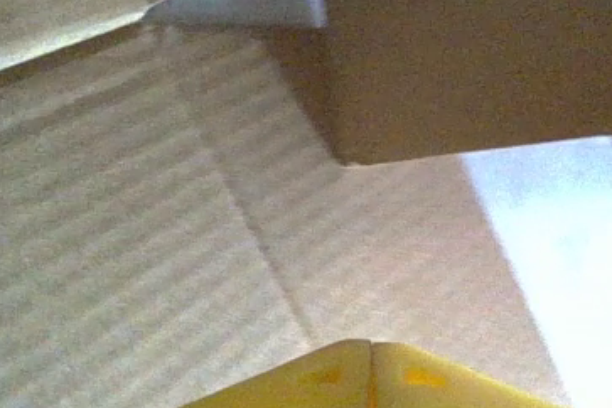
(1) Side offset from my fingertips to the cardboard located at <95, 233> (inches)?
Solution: To line the gripper up with the cardboard located at <95, 233>, it needs to move 1.6 in left.
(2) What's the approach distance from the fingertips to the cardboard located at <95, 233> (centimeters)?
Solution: To be level with the cardboard located at <95, 233>, the gripper must still advance 1.1 cm.
